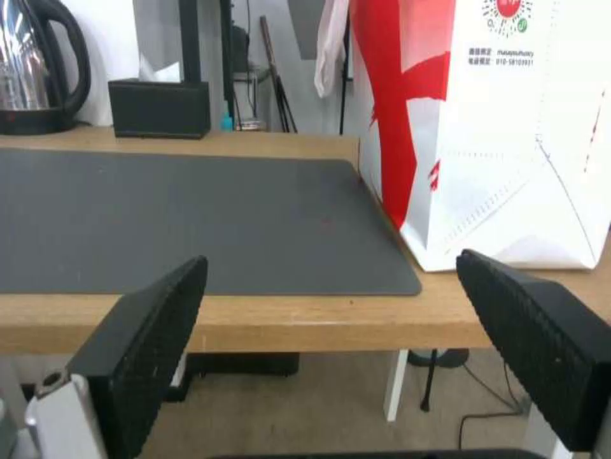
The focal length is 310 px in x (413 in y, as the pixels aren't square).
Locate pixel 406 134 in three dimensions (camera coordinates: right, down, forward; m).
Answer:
(0.100, -0.075, 0.308)

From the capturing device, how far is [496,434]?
1.177 metres

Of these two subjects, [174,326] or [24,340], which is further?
[24,340]

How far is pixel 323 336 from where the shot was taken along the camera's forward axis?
252mm

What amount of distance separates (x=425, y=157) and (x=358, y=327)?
14.0 cm

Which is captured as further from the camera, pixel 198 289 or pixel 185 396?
pixel 185 396

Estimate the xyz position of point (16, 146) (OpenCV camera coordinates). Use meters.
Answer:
(-0.585, -0.134, 0.612)

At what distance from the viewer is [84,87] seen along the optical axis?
735 mm

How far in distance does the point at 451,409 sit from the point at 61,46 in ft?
5.101

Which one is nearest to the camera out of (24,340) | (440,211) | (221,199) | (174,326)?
(174,326)

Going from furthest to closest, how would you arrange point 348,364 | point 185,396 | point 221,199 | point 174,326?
1. point 348,364
2. point 185,396
3. point 221,199
4. point 174,326

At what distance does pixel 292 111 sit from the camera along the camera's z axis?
10.027 ft

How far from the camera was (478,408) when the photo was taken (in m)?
1.258

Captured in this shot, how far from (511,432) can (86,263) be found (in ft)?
4.809

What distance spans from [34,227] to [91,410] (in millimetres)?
397

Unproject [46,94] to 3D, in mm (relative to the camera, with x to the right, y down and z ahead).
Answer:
(-596, -240, 692)

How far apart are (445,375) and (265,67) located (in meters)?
2.359

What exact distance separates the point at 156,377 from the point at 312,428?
1.166 meters

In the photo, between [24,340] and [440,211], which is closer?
[24,340]

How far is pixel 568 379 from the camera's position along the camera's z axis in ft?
0.241

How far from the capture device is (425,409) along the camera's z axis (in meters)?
1.221

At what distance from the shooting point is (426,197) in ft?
0.990

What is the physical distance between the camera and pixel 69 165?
0.531 meters
